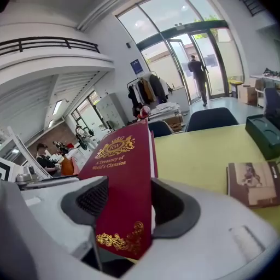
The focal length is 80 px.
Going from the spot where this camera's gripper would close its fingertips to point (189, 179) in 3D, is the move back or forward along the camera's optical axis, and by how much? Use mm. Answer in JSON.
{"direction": "forward", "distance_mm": 194}

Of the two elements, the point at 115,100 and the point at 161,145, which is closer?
the point at 161,145

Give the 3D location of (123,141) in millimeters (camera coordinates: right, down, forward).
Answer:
(-28, 3, 141)

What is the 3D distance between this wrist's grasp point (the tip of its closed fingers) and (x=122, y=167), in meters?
0.01

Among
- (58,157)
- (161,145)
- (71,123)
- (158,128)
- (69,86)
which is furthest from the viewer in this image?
(71,123)

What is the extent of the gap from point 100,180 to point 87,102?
16.627ft

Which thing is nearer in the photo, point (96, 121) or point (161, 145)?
point (161, 145)

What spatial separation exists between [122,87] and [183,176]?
330.4 cm

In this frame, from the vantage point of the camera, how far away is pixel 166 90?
2.13m

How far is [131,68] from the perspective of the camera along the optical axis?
2.26m

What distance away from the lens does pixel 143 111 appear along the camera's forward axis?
6.918 ft

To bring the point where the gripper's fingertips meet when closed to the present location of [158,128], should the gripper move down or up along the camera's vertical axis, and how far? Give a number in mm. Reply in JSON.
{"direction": "up", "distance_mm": 142}

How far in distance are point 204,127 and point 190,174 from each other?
0.38 metres

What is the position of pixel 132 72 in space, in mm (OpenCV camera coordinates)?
(-191, -2273, 2338)

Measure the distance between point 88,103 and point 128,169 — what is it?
16.310 ft

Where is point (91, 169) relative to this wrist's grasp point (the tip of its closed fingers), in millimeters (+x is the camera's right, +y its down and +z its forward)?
(-59, 0, 14)

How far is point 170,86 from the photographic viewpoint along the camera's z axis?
256.9 centimetres

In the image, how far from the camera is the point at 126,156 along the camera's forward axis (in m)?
0.12

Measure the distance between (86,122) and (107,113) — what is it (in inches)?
99.50

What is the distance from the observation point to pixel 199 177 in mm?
284

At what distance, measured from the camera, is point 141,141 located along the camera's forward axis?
0.430ft

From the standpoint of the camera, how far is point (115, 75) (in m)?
2.48

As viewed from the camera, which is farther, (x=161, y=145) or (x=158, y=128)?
(x=158, y=128)

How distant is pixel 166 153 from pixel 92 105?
461.9cm

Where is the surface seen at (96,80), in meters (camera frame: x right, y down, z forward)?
(-1.701, -2.453, 2.618)

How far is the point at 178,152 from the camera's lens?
0.44 meters

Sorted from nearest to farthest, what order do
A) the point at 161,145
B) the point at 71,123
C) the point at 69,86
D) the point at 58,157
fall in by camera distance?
the point at 161,145 < the point at 69,86 < the point at 58,157 < the point at 71,123
